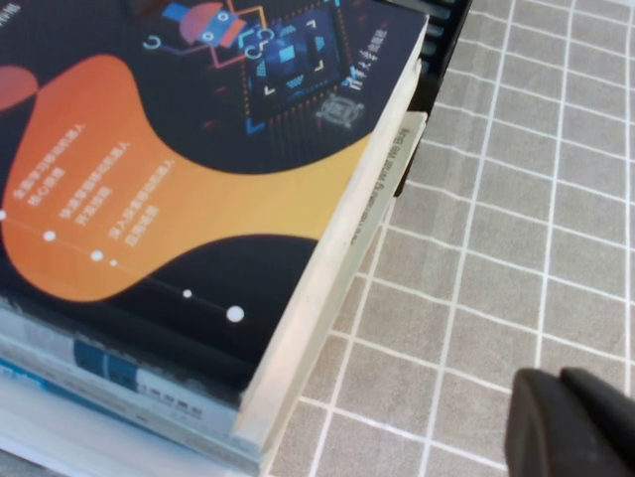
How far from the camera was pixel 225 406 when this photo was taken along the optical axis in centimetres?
16.5

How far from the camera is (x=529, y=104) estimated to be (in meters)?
0.435

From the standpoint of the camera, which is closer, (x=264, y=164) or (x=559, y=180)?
(x=264, y=164)

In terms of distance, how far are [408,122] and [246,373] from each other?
159mm

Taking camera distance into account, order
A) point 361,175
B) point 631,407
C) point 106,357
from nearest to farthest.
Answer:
1. point 631,407
2. point 106,357
3. point 361,175

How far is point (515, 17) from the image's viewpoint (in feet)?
1.614

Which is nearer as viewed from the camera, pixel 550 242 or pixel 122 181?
pixel 122 181

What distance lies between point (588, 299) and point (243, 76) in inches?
9.48

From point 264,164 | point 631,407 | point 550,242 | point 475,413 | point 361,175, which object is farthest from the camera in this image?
point 550,242

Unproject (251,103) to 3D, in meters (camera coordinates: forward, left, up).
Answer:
(0.212, 0.022, 0.052)

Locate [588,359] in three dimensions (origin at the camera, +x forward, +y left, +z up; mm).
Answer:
(326, -147, -57)

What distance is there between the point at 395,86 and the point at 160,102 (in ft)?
0.281

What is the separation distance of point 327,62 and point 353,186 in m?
0.052

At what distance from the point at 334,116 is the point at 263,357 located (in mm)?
94

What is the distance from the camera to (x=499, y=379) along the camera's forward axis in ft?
1.026

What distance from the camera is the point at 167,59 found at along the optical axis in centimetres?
21.8

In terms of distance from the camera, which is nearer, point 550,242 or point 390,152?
point 390,152

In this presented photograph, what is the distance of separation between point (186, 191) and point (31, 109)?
0.198 ft

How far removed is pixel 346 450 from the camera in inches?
11.15

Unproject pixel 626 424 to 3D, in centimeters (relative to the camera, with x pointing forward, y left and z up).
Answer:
(9.2, -4.7, -2.6)

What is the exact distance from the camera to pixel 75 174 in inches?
7.34

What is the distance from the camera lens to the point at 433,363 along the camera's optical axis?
31.3 cm

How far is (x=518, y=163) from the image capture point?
15.80 inches
